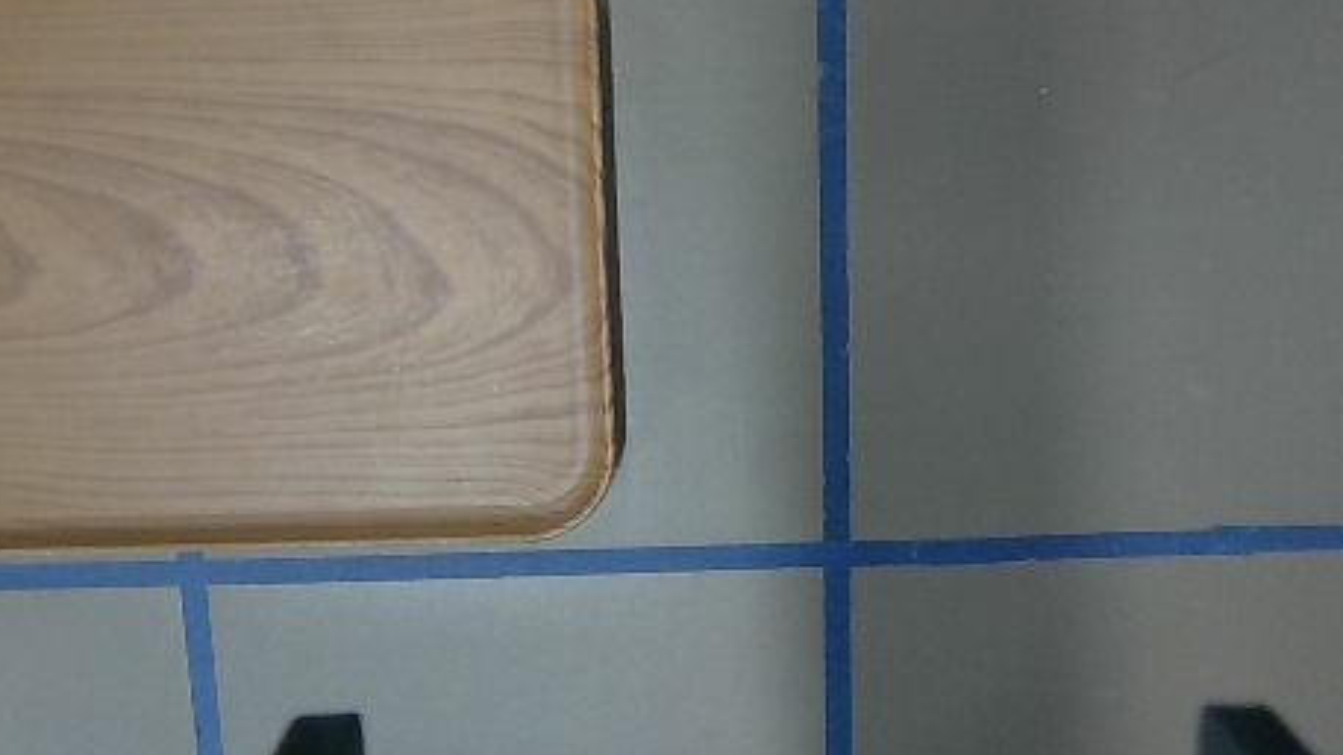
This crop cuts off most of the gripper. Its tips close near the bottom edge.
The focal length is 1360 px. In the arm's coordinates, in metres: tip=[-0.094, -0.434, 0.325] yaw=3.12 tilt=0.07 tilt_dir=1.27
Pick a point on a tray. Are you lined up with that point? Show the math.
Tray: at (160, 233)
Where the gripper would land: (719, 254)
Gap right in the picture ≈ -0.200 m
Gap up in the picture ≈ 0.009 m
Picture right, in the arm's axes = (cos(yaw), sin(yaw)) = (cos(3.12), sin(3.12)) = (-1.000, 0.022)
Picture up, in the arm's axes = (-sin(yaw), cos(yaw)) = (-0.022, -1.000)
Move = gap right · picture right + gap up · picture up = -0.200 · (-1.000, 0.022) + 0.009 · (-0.022, -1.000) = (0.200, -0.013) m
Target = tip + move = (-0.094, -0.434) + (0.200, -0.013) = (0.106, -0.447) m
Length of the move = √(0.200² + (-0.013)²) = 0.200 m
Lined up (within 0.02 m)? 0.200 ≥ 0.02, so no
